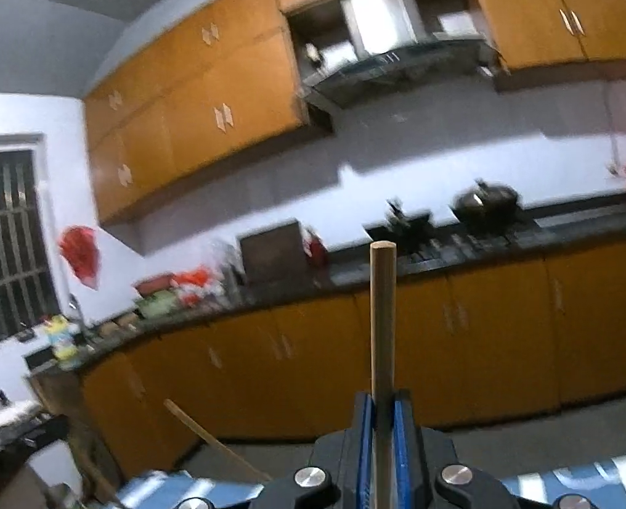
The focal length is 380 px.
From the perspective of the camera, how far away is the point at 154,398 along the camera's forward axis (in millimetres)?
1791

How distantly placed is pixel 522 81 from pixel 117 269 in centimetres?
269.3

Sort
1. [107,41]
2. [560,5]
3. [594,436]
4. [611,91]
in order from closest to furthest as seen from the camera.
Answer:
[594,436] < [560,5] < [611,91] < [107,41]

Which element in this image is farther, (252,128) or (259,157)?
(259,157)

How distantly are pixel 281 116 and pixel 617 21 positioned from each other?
1.657 metres

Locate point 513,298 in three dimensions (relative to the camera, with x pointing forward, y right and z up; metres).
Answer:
(1.258, 0.736, -0.152)

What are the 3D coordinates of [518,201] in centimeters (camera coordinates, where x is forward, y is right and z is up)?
(141.4, 84.2, 24.5)

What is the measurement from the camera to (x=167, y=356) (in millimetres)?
1950

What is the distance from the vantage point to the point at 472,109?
172.9 centimetres

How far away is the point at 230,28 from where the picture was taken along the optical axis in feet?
5.811

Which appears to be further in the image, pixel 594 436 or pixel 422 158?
pixel 422 158

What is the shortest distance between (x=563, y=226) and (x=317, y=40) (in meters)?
1.650

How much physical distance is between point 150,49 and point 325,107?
123.9cm

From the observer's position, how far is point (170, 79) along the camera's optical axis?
6.427ft

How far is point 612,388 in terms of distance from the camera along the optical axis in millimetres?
1132

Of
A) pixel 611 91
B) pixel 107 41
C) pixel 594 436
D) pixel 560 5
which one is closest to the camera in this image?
pixel 594 436

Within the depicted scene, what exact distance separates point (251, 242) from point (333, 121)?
839 mm

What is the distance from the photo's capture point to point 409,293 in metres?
1.408

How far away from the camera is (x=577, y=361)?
3.892ft

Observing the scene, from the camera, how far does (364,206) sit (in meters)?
2.011

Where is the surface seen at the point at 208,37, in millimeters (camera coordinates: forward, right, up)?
(1828, -628, 1210)

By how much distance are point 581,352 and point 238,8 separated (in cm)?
233.3
